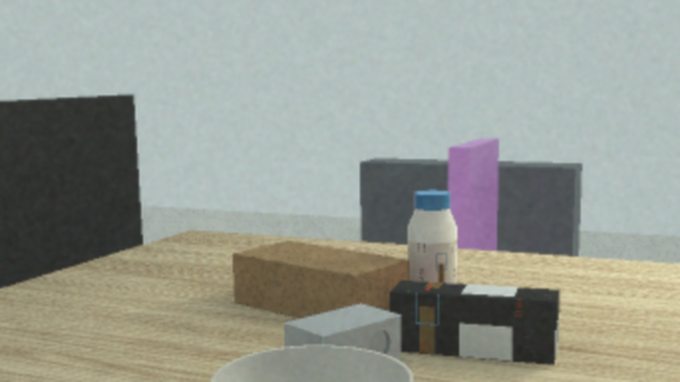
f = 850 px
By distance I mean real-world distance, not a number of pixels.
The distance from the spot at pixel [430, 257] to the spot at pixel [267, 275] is 13.8 centimetres.
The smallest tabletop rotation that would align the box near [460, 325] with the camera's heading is 73°.
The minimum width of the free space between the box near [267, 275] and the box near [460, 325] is 3.7 centimetres.
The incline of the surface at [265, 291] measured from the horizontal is 90°.
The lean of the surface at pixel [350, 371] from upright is 24°.
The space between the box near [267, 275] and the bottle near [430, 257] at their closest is 1.2 centimetres.
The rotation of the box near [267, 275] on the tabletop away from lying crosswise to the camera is 40°.
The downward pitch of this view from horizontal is 8°.
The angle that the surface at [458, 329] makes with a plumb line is 0°.
